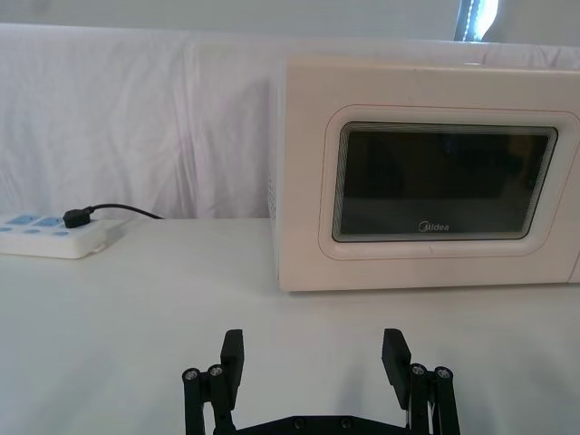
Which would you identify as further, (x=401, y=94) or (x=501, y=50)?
(x=501, y=50)

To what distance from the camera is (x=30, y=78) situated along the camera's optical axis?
1.891 feet

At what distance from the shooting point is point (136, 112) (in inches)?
24.02

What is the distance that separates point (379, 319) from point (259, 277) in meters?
0.151

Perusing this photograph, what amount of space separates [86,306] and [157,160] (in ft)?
1.086

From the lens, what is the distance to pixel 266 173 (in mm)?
678

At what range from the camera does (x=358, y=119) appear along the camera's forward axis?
12.73 inches

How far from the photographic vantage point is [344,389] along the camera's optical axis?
28.5 centimetres

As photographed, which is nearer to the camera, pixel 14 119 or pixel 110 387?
pixel 110 387

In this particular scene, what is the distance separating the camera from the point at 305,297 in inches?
15.84

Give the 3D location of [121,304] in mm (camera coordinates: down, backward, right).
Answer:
(93, -382, -183)

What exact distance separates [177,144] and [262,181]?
166 mm

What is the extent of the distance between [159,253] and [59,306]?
5.55 inches

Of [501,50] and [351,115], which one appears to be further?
[501,50]

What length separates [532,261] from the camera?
41.1cm

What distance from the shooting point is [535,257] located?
40.9cm

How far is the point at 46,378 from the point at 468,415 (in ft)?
1.078

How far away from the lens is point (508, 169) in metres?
0.370

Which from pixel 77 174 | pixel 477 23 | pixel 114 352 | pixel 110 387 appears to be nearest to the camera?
pixel 110 387

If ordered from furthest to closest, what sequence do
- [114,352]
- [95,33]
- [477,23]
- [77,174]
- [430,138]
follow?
[477,23], [77,174], [95,33], [430,138], [114,352]

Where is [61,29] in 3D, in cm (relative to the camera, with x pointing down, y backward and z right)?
(-29.9, -56.6, -36.8)

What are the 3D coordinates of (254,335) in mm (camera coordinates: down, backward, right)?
(113, -341, -37)

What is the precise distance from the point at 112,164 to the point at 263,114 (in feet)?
0.920
